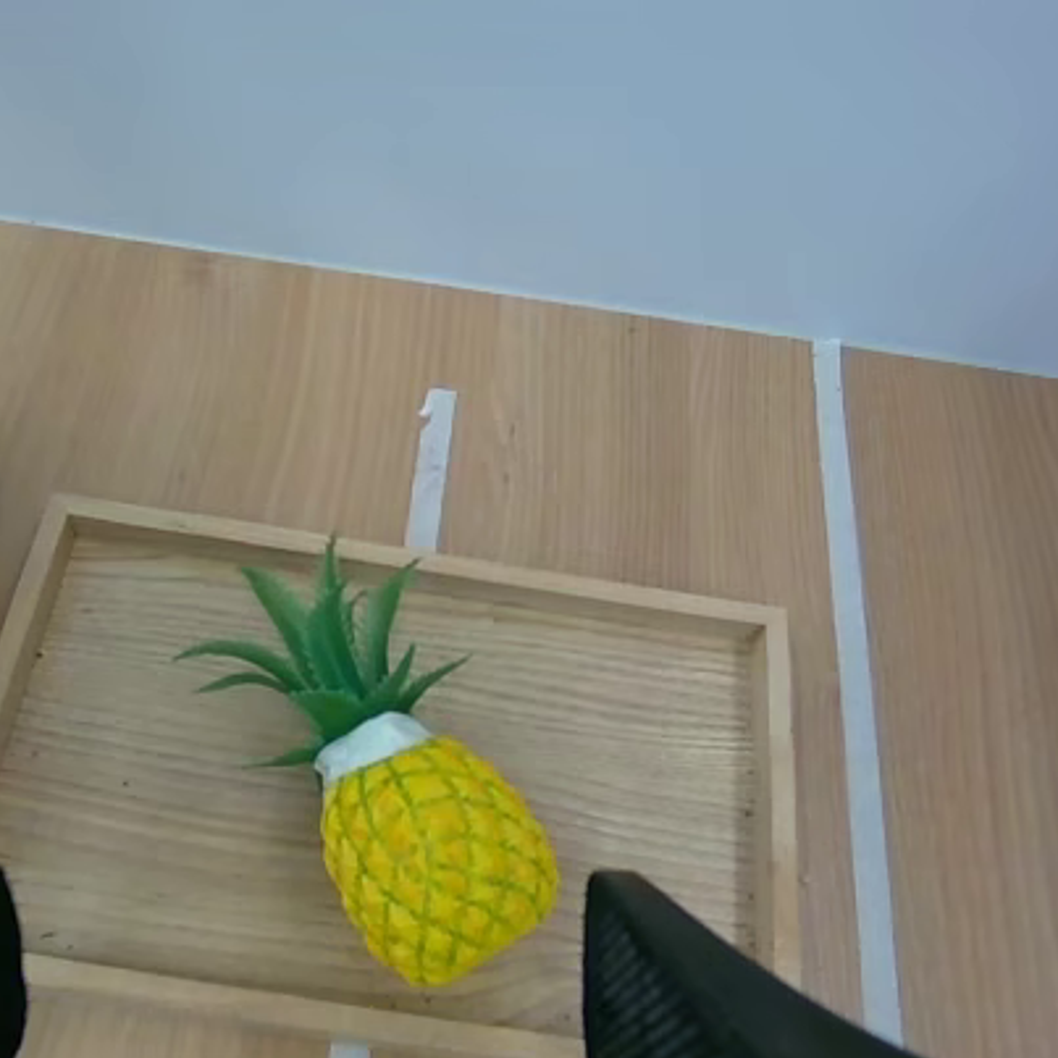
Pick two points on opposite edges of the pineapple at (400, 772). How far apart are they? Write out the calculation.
Actual size ≈ 12.3 cm
Edge pixels: (273, 576), (510, 941)
Size in pixels = √((510 - 273)² + (941 - 576)²) = 435 px
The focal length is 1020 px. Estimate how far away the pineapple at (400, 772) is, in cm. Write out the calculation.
Depth = focal length × actual size / size in pixels = 1020 × 12.3 / 435 = 28.8 cm
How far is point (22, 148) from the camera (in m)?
0.407
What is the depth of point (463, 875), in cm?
26.4
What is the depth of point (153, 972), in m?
0.301
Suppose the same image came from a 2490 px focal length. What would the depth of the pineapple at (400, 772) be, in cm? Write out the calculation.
Depth = focal length × actual size / size in pixels = 2490 × 12.3 / 435 = 70.4 cm
